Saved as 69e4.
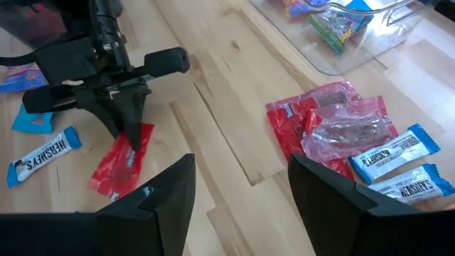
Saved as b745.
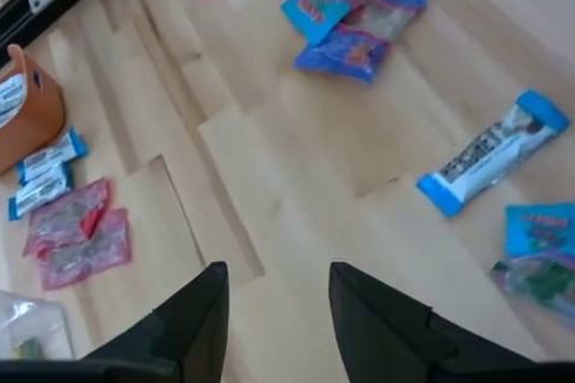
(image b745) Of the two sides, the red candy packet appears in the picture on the left.
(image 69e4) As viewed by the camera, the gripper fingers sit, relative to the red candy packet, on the right.
